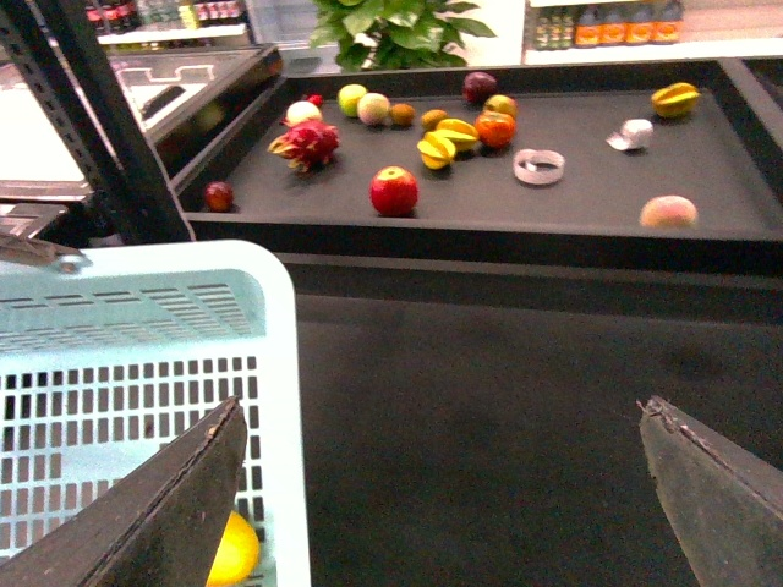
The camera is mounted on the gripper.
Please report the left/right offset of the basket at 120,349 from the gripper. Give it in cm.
Left: 26.4 cm
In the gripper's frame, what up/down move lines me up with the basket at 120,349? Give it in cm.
Down: 19.8 cm
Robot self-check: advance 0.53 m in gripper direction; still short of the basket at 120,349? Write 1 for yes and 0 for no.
0
